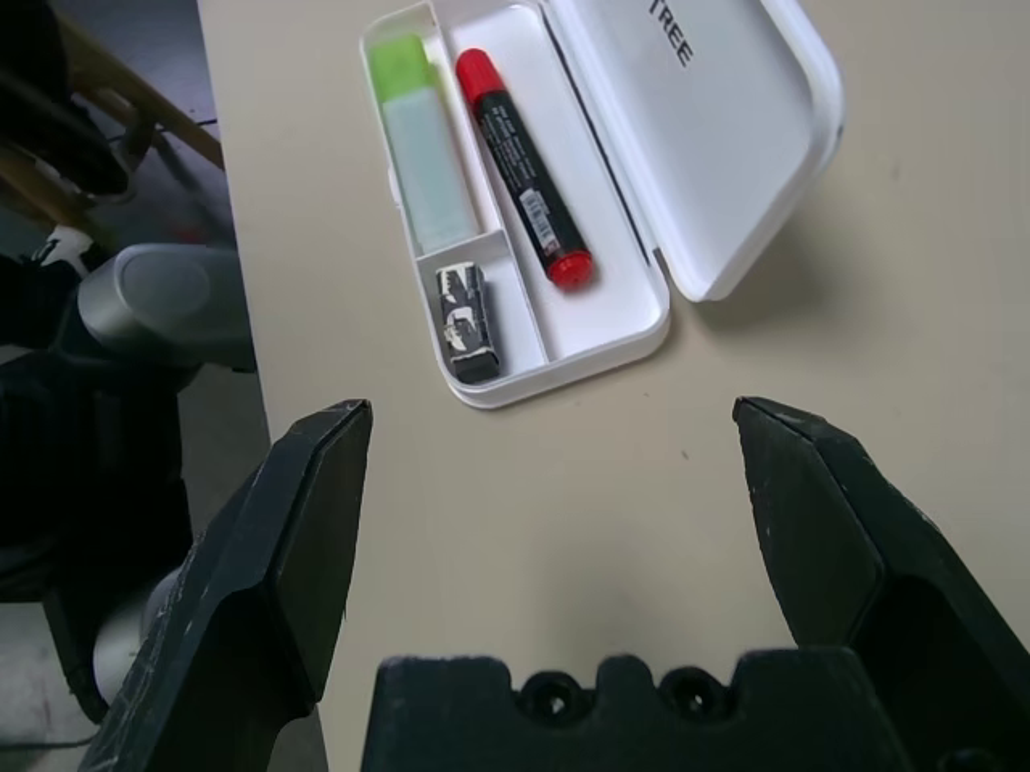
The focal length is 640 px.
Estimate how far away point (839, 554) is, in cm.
8.6
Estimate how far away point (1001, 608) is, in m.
0.18
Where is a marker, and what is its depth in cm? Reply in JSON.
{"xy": [520, 161], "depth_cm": 25.3}
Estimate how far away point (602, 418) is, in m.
0.23
